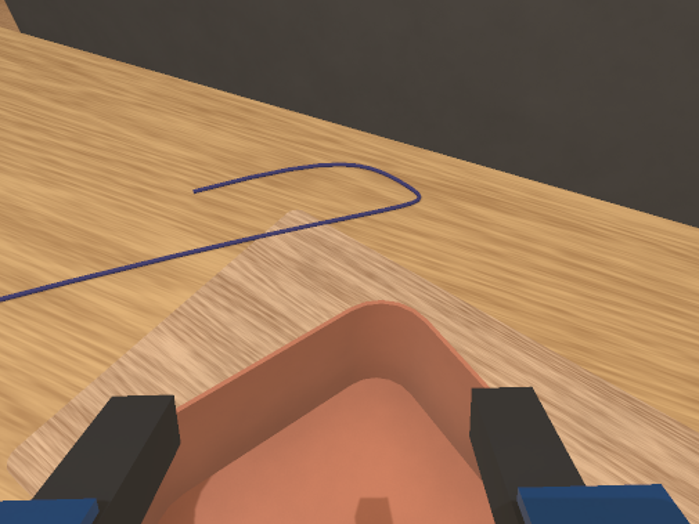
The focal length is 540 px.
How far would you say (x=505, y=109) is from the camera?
0.63m

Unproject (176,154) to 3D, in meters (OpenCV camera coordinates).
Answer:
(-0.157, -0.098, 0.495)

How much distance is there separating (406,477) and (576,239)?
0.24m

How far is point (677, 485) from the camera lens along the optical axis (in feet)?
1.01

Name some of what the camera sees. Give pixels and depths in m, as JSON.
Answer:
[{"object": "bin", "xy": [328, 463], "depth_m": 0.316}]

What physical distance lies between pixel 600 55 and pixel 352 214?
32.5 cm

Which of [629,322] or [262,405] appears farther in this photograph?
[629,322]

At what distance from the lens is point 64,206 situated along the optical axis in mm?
453

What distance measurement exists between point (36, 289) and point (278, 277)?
0.560ft

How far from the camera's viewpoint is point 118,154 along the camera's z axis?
49.4 cm

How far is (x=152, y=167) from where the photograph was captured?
0.48 meters

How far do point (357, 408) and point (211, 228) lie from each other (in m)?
0.19

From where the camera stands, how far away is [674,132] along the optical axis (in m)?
0.56

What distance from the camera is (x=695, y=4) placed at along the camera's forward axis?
0.47m

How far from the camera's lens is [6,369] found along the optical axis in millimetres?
361

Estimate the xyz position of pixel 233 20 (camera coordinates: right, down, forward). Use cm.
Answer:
(-15.2, -31.8, 70.6)

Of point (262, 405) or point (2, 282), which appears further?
point (2, 282)
